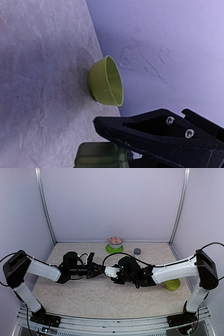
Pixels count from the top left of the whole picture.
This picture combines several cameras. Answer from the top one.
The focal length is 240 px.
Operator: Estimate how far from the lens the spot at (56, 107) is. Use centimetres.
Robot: 36.6 centimetres
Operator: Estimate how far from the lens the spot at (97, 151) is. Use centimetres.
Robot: 11.1 centimetres
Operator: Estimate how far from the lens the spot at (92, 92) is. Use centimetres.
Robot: 50.8 centimetres
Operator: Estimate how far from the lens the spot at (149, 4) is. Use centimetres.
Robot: 68.2 centimetres
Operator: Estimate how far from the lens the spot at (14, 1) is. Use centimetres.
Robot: 31.4 centimetres
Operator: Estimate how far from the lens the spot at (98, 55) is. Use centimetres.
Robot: 63.1 centimetres
